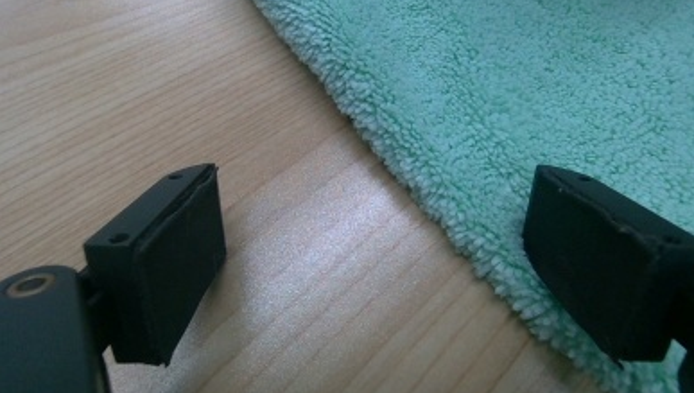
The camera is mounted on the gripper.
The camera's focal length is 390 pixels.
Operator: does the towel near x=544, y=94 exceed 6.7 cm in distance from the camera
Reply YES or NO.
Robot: YES
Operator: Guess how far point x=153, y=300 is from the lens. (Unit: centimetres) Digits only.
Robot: 6.3
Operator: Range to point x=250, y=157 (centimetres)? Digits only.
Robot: 11.3
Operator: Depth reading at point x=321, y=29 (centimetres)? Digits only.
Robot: 10.8
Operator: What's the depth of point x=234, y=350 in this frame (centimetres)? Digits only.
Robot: 9.1
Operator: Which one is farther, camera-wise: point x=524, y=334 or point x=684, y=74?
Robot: point x=684, y=74
